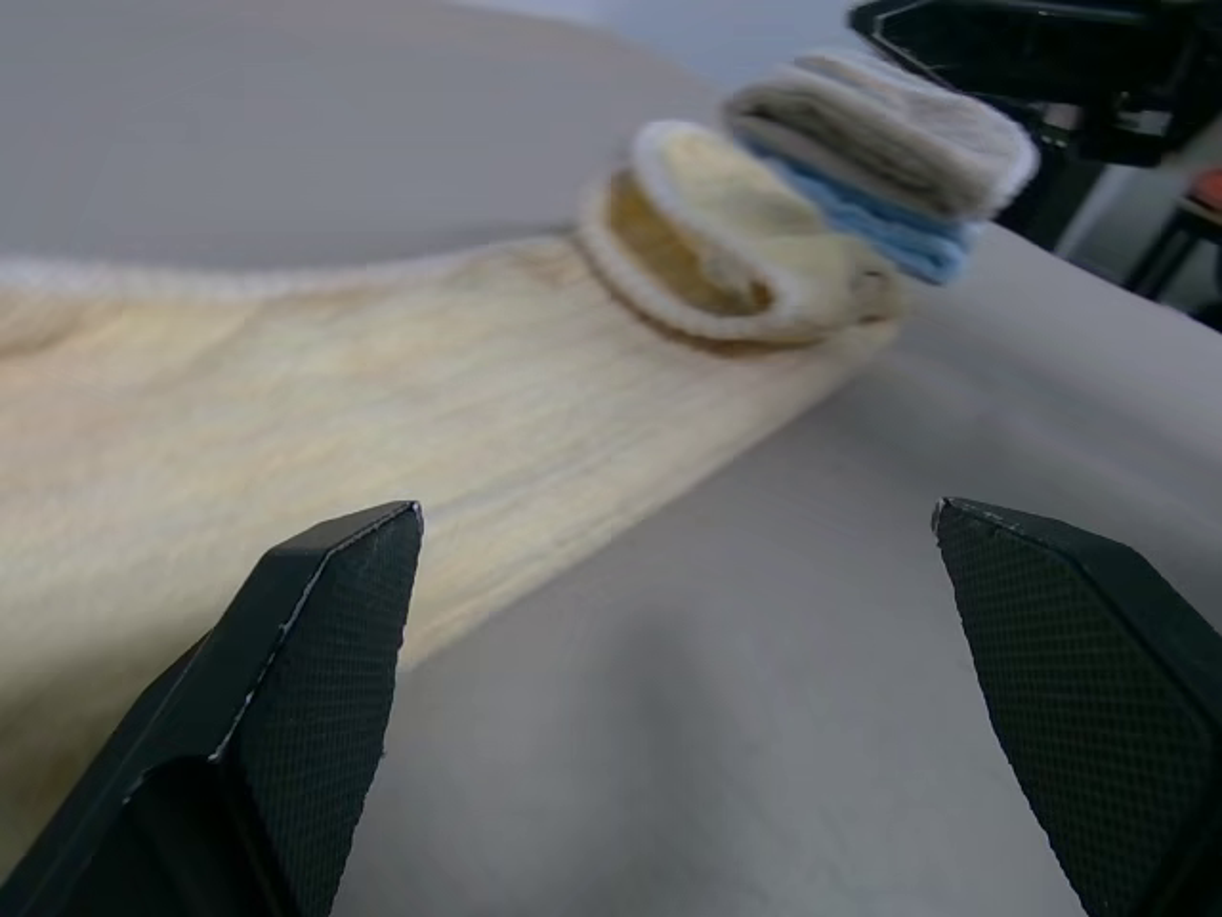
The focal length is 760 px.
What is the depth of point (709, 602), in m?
0.186
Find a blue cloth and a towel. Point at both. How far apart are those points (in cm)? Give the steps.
Blue cloth: pixel (930, 249), depth ~ 42.5 cm
Towel: pixel (919, 144), depth ~ 40.6 cm
Difference across the image ~ 5.4 cm
Depth difference = 42.5 - 40.6 = 1.9 cm
Straight-line distance = sqrt(difference across the image**2 + depth difference**2) = sqrt(5.4**2 + 1.9**2) = 5.7 cm
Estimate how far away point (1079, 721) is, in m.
0.073
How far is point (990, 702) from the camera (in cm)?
9.1
